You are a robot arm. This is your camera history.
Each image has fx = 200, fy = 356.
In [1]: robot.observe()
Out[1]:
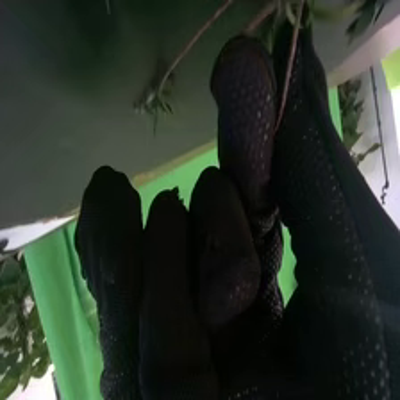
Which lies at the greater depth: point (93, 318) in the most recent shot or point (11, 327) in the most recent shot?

Point (11, 327) in the most recent shot

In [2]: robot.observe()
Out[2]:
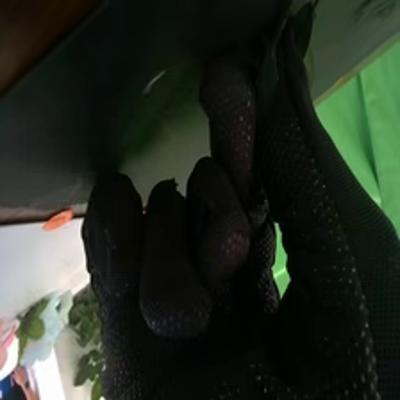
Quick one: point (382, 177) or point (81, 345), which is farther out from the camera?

Point (81, 345)

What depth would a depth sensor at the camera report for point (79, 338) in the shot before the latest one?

Approximately 4.0 feet

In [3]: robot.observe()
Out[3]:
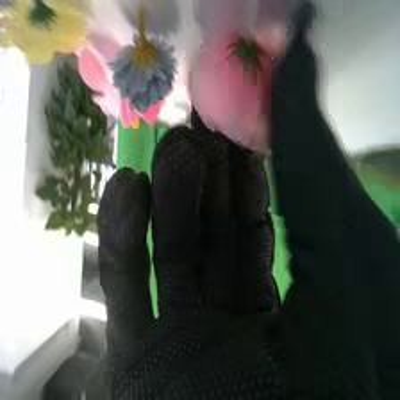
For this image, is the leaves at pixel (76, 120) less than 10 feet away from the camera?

Yes

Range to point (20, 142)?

Approximately 7.6 feet

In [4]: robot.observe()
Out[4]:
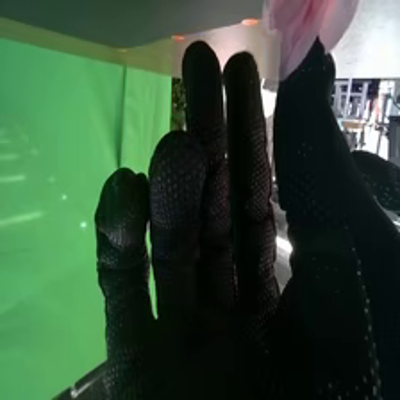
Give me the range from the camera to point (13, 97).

Approximately 2.7 feet

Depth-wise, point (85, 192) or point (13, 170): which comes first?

Point (13, 170)

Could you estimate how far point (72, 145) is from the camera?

Approximately 3.3 feet

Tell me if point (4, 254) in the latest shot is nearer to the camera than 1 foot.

No

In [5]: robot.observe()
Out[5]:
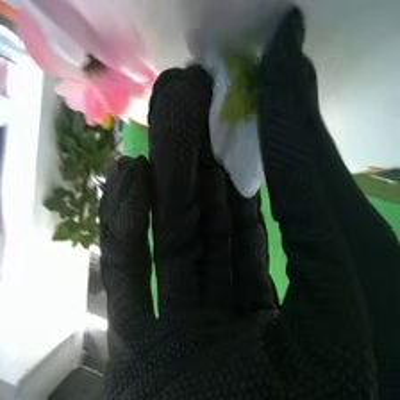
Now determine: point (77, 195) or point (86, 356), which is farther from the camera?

Point (86, 356)

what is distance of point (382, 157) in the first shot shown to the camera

Approximately 7.3 feet

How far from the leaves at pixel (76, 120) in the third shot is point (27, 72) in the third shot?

Approximately 1.8 feet

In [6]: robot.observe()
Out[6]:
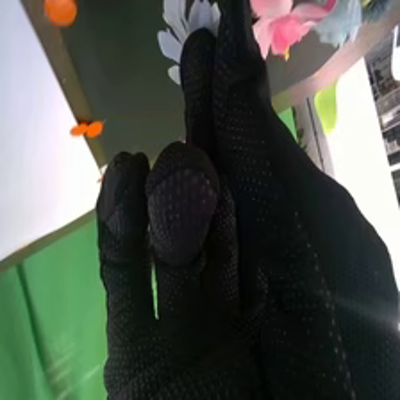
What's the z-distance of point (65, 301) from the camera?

Approximately 3.5 feet

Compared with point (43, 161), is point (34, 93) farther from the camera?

No

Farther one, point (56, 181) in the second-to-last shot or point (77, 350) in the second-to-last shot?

Point (77, 350) in the second-to-last shot

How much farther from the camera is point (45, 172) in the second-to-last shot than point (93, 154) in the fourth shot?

4.8 feet

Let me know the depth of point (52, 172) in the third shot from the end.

Approximately 3.1 feet

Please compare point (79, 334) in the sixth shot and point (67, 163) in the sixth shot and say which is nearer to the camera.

Point (67, 163) in the sixth shot

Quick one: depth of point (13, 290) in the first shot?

Approximately 7.8 feet

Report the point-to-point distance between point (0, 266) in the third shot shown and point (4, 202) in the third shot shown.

Approximately 1.4 feet

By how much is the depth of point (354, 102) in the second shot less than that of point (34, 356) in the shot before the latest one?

5.4 feet

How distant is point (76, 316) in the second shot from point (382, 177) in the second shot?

Approximately 11.0 feet

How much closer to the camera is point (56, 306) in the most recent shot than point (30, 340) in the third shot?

5.5 feet

